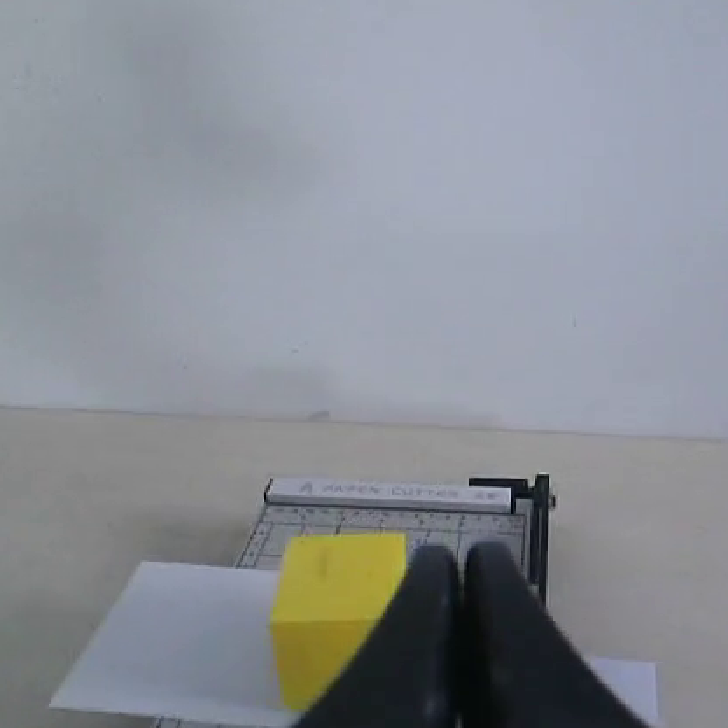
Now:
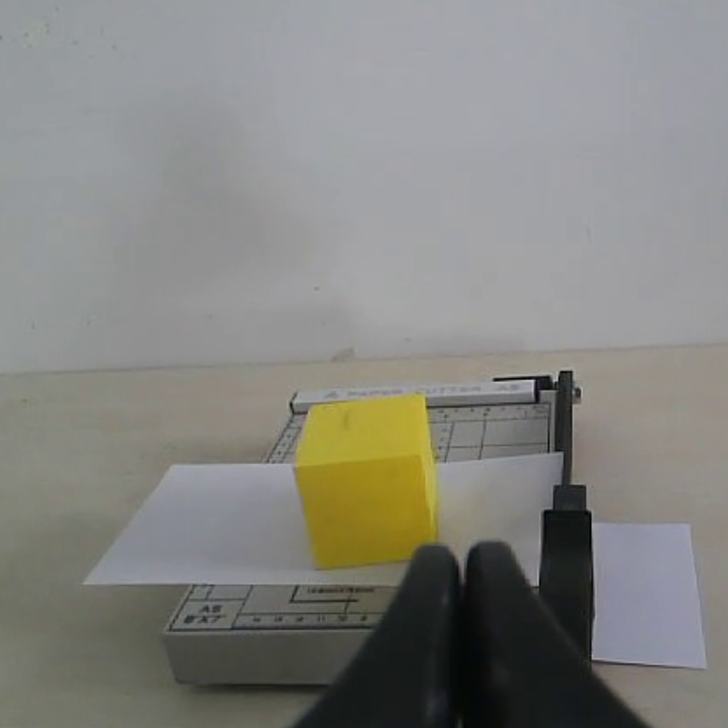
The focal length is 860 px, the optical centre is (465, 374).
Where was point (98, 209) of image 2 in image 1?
[77, 259]
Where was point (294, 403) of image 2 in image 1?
[269, 494]
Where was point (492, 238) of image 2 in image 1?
[477, 322]
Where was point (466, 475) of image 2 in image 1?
hidden
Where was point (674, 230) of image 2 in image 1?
[658, 329]
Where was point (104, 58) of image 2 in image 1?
[90, 116]
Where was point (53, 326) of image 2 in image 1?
[24, 366]
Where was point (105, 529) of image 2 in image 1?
[72, 617]
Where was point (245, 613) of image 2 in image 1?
out of view
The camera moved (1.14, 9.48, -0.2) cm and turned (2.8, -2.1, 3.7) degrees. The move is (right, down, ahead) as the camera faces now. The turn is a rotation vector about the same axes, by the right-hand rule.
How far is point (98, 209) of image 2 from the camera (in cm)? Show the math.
Match in image 1: (77, 259)
Lens distortion: small
Without the rotation = (77, 259) rotated by (-2.8, 2.1, -3.7) degrees = (111, 327)
Shift in y = 327 − 209 = 118 px
Pixels from centre = 327 − 374 = -47 px
Depth = (focal length × move down − pixels from centre × move ahead) ÷ shift = (860 × 9.48 − (-47) × (-0.2)) ÷ 118 = (8152.8 − 9.4) ÷ 118 = 8143.4 ÷ 118 = 69.0 cm
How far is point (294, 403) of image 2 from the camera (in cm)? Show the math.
Match in image 1: (269, 494)
Lens distortion: small
Without the rotation = (269, 494) rotated by (-2.8, 2.1, -3.7) degrees = (310, 548)
Shift in y = 548 − 403 = 145 px
Pixels from centre = 548 − 374 = 174 px
Depth = (focal length × move down − pixels from centre × move ahead) ÷ shift = (860 × 9.48 − 174 × (-0.2)) ÷ 145 = (8152.8 − (-34.8)) ÷ 145 = 8187.6 ÷ 145 = 56.5 cm
